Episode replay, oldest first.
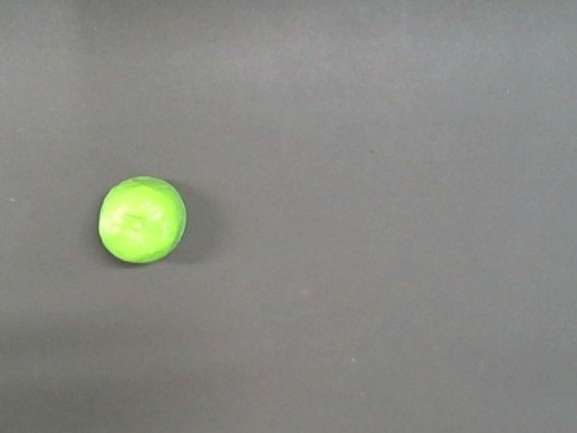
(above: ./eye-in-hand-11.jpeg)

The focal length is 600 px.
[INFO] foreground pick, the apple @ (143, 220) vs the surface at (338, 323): apple @ (143, 220)
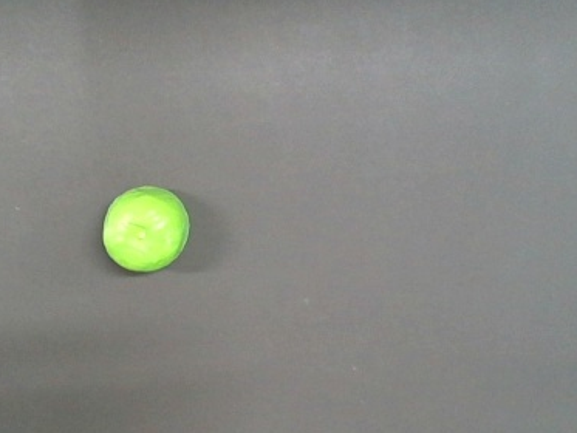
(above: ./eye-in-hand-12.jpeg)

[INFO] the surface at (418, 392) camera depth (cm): 61.4
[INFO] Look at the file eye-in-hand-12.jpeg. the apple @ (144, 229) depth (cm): 49.2
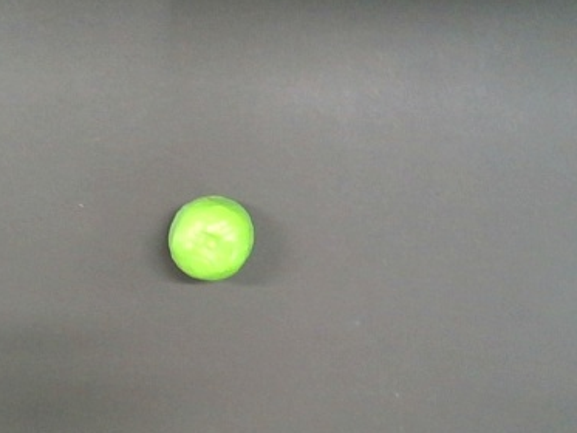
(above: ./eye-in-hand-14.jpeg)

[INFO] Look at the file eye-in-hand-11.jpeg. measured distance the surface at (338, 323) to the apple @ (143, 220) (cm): 22.3
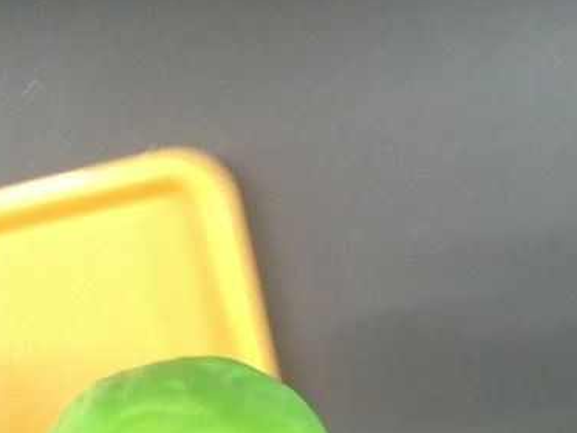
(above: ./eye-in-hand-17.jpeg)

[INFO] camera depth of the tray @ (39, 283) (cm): 35.4
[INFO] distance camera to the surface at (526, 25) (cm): 37.5
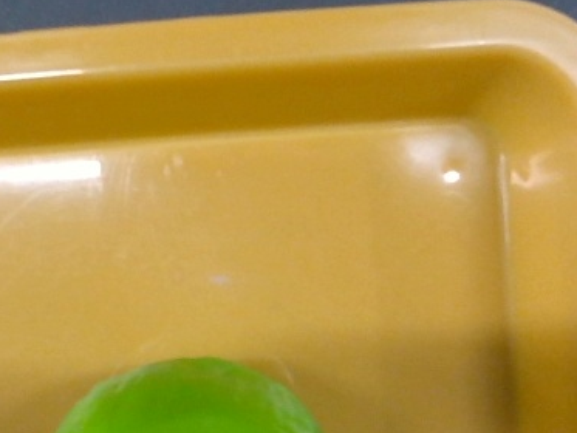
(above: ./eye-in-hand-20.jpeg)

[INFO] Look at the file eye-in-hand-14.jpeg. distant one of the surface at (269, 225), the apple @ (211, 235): surface at (269, 225)
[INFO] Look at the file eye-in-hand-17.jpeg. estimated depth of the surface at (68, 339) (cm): 35.7
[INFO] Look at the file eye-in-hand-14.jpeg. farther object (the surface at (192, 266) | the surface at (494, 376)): surface at (494, 376)
